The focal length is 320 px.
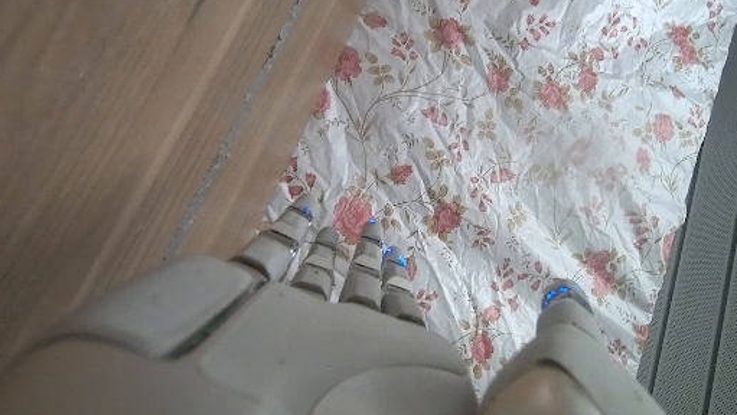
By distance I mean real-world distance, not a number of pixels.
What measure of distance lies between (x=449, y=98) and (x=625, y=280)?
20.86 inches

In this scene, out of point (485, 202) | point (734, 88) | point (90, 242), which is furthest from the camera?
point (734, 88)

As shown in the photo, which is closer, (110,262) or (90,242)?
(90,242)

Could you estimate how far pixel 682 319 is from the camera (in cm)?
113.9

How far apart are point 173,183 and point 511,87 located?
61.3 cm

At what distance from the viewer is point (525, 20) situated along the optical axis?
64.0 centimetres

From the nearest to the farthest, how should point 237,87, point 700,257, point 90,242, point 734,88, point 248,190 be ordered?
point 90,242 < point 237,87 < point 248,190 < point 700,257 < point 734,88

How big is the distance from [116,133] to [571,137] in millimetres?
720

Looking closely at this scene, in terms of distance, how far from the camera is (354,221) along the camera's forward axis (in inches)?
23.12

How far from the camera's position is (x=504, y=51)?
638 millimetres

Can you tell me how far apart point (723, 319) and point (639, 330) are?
83.3cm

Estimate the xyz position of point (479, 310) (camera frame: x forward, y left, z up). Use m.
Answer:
(0.593, -0.219, -0.187)

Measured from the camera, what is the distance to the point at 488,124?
63.5 centimetres

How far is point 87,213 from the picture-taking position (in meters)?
0.186

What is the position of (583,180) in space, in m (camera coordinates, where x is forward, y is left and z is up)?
(0.632, -0.457, 0.052)

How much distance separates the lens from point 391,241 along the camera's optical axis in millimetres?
591

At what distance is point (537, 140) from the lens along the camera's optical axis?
0.635m

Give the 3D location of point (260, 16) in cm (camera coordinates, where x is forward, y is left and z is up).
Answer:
(27.6, 8.3, 13.9)

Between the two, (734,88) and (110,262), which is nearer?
(110,262)

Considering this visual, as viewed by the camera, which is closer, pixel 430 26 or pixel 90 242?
pixel 90 242

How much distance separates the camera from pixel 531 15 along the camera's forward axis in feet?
2.105

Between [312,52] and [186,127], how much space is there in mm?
251

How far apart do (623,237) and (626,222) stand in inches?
1.18
